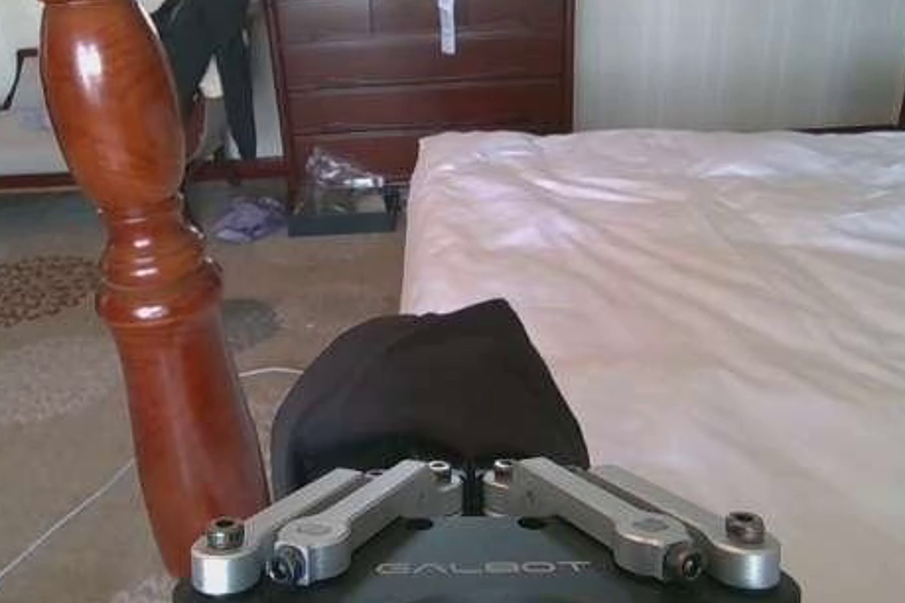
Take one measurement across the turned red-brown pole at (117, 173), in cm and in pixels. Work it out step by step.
Physical size ≈ 6.7 cm
Endpoints: (79, 183), (184, 157)
Size in pixels = √((184 - 79)² + (183 - 157)²) = 108 px
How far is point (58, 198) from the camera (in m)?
3.51
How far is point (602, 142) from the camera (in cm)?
157.8
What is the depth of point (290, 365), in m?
2.06
